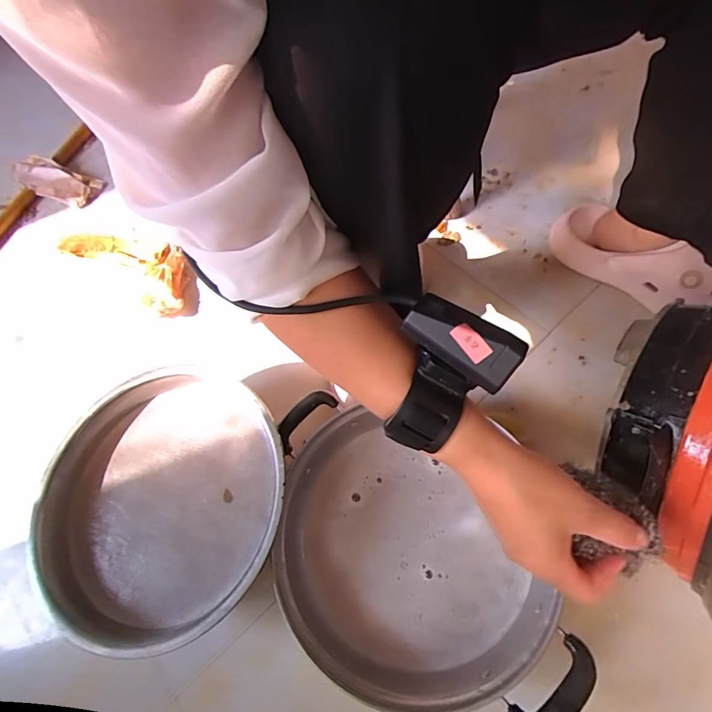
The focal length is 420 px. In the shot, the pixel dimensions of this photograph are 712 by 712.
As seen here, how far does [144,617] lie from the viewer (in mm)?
423

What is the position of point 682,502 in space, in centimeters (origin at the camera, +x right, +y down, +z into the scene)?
(21.9, 9.8, 27.9)

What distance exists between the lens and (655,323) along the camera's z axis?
333 mm

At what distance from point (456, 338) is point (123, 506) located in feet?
1.452

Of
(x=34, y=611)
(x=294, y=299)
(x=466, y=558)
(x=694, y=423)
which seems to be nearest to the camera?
(x=294, y=299)

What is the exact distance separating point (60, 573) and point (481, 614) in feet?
1.441

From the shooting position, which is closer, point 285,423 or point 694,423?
point 694,423

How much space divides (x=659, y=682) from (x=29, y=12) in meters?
0.612

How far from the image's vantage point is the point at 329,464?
0.485 meters

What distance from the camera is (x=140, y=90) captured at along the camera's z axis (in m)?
0.161

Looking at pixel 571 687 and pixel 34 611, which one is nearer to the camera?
pixel 571 687

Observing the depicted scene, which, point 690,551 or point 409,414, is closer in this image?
point 409,414

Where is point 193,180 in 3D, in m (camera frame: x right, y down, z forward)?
(-0.076, -0.082, 0.196)

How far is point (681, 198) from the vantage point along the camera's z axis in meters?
0.406

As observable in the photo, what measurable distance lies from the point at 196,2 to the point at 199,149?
0.051 metres

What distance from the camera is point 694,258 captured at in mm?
447

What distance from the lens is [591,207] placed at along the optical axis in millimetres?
548

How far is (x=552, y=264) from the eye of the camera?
0.570 m

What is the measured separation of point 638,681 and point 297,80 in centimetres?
54.2

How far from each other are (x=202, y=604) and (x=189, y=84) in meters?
0.448

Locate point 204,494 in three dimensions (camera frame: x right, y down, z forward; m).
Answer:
(-0.170, 0.155, 0.467)

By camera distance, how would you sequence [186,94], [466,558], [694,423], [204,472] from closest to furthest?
[186,94] < [694,423] < [466,558] < [204,472]

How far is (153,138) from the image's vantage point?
0.590ft
